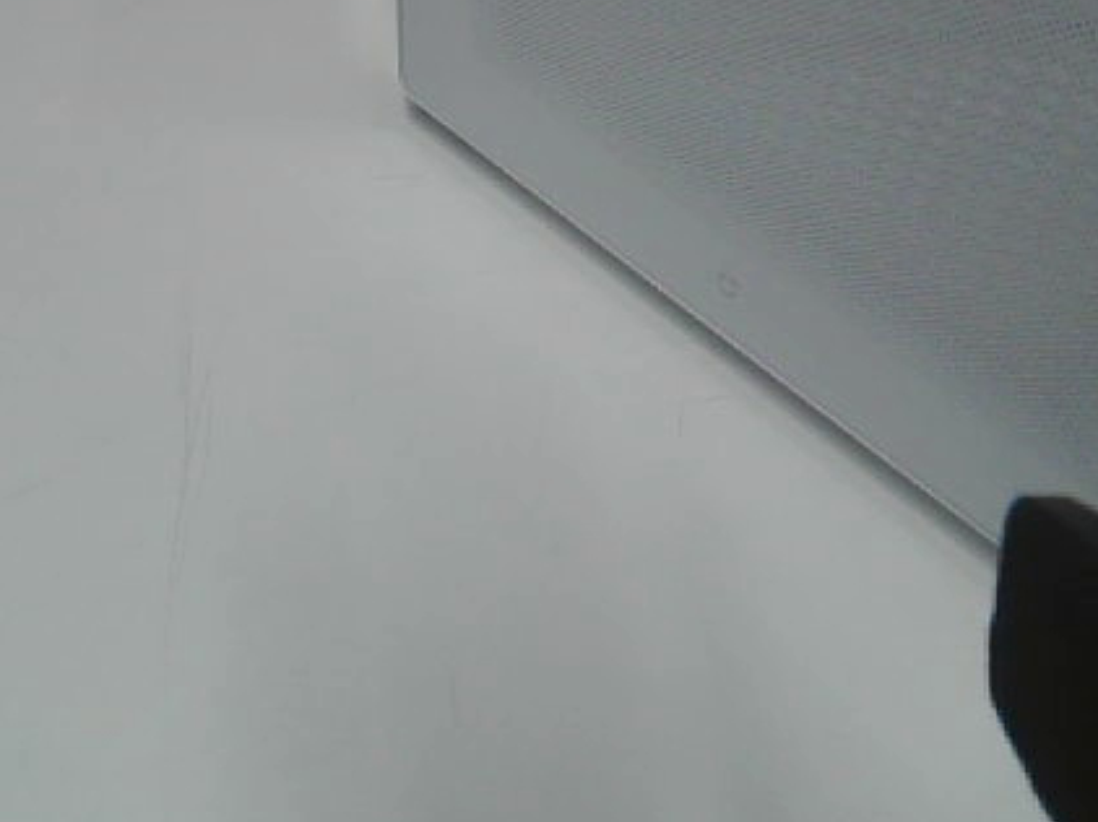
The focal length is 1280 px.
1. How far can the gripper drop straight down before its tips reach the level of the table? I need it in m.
approx. 0.257 m
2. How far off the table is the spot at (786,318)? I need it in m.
approx. 0.043 m
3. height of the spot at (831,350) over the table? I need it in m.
approx. 0.044 m
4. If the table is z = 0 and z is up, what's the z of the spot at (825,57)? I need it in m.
approx. 0.145 m
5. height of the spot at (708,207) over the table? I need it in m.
approx. 0.066 m
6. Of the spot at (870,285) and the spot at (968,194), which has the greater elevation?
the spot at (968,194)
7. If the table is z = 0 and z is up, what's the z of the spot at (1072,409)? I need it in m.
approx. 0.088 m
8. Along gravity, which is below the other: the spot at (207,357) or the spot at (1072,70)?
the spot at (207,357)
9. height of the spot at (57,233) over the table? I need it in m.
approx. 0.000 m
